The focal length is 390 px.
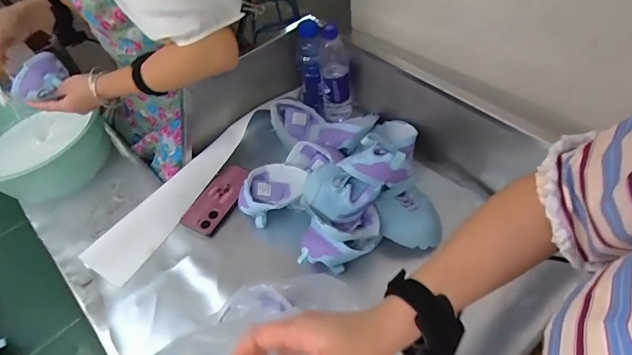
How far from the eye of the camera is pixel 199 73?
617 mm

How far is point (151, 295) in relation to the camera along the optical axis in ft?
2.22

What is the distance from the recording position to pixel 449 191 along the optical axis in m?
0.72

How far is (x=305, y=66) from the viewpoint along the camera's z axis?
0.84m

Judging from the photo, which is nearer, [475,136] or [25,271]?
[475,136]

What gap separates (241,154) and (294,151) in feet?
0.74

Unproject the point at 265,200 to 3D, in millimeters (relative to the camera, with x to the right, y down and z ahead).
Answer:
(-92, 41, 698)

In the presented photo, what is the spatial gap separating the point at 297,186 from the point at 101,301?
0.41 m

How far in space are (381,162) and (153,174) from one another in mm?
547

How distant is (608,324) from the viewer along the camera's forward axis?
0.698 feet

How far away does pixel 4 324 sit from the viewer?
29.96 inches

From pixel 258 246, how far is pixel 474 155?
1.501 feet

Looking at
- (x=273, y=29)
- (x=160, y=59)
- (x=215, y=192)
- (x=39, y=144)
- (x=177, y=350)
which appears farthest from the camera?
(x=273, y=29)

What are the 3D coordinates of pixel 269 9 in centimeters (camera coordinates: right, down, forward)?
(-23.8, -86.0, 197.2)

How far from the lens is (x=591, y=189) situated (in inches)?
11.70

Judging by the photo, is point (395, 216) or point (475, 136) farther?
point (475, 136)

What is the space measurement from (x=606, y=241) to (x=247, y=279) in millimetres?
560

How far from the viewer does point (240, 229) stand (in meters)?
0.74

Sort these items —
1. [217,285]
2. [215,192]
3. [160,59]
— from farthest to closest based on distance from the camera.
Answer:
[215,192], [217,285], [160,59]

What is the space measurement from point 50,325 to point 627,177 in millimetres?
995

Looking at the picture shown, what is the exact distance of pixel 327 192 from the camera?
2.073ft

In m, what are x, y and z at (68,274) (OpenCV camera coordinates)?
(-0.464, 0.182, 0.723)

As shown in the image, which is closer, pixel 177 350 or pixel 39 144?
pixel 177 350
